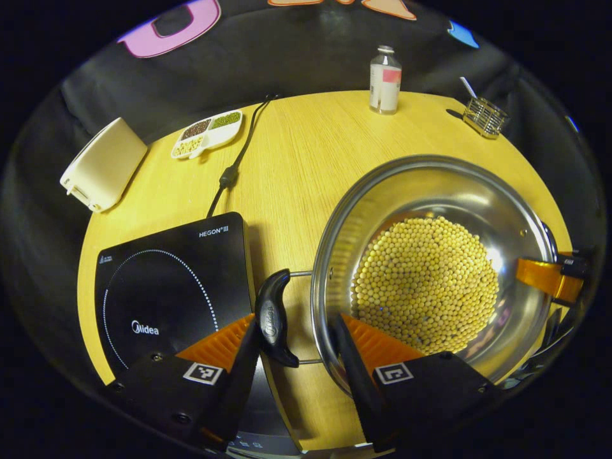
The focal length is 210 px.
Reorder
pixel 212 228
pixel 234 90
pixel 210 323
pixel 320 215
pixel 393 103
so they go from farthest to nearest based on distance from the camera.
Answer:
1. pixel 234 90
2. pixel 393 103
3. pixel 320 215
4. pixel 212 228
5. pixel 210 323

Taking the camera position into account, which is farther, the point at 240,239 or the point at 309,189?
the point at 309,189

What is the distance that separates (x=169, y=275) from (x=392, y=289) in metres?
0.207

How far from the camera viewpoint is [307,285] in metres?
0.189

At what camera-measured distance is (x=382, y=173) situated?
147 mm

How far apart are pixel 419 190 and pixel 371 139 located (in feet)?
0.517

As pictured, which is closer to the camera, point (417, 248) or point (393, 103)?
point (417, 248)

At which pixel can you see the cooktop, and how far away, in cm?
(166, 293), 14.6 cm

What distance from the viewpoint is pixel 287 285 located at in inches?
7.53

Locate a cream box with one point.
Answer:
(102, 162)

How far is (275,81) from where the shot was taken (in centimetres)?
35.8

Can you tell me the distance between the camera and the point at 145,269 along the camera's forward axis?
160 mm

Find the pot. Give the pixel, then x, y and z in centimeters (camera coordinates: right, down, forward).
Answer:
(433, 190), at (12.5, -4.3, 16.8)

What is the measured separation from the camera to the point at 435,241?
0.179m

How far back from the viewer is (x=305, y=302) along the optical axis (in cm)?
18.2

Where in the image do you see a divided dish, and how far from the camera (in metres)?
(206, 133), 0.322 metres

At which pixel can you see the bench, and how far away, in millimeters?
(299,159), 270 millimeters

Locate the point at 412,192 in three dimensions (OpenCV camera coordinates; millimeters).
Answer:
(100, -39, 170)

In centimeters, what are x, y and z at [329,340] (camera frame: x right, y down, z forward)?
(1.5, 8.0, 11.2)

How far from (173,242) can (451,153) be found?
407 millimetres

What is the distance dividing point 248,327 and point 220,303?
4.0cm

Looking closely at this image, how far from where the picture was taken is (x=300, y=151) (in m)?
0.278

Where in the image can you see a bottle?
(386, 80)
